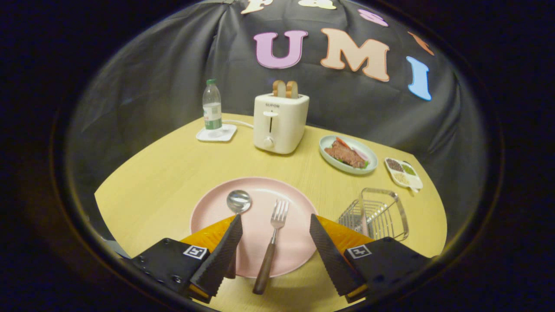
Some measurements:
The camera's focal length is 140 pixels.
Question: Camera-to-pixel x=281, y=245 range? Answer in a sentence.
Answer: The distance between the camera and pixel x=281, y=245 comes out to 18.5 cm.

Question: Next: pixel x=203, y=235 or pixel x=337, y=205, which is closer to the camera? Answer in a sentence.
Answer: Between pixel x=203, y=235 and pixel x=337, y=205, the one closer to the camera is pixel x=203, y=235.

Question: Please estimate how far pixel x=270, y=96 lies from pixel x=337, y=205. Answer in a sentence.
Answer: Pixel x=270, y=96 and pixel x=337, y=205 sit about 37.6 cm from each other.

Question: How far back from the lens is pixel x=245, y=236? Answer in a sentence.
Answer: Pixel x=245, y=236 sits 19.3 cm from the camera.

